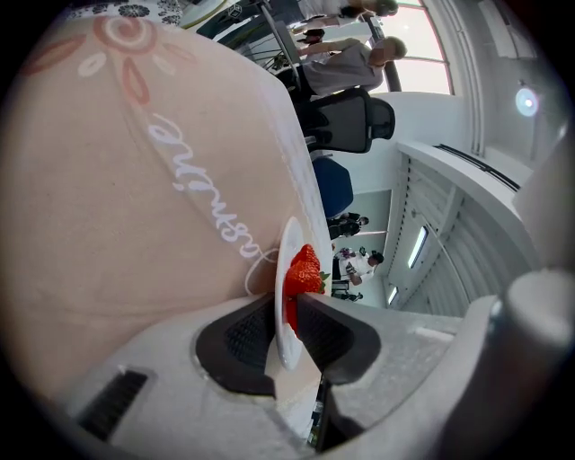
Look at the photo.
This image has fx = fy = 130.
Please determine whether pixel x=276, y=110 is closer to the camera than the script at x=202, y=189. nope
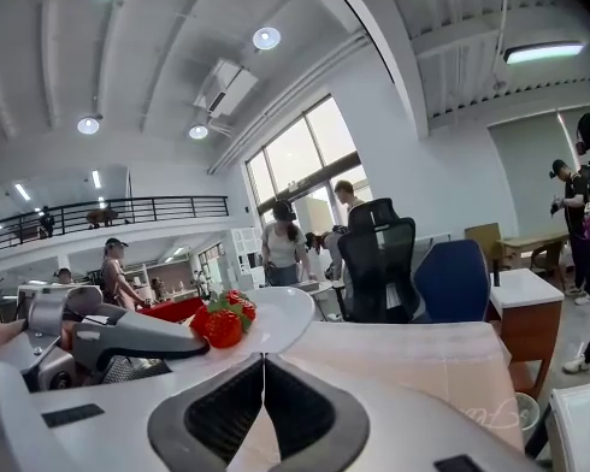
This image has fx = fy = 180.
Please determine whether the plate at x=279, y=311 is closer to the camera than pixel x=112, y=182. yep
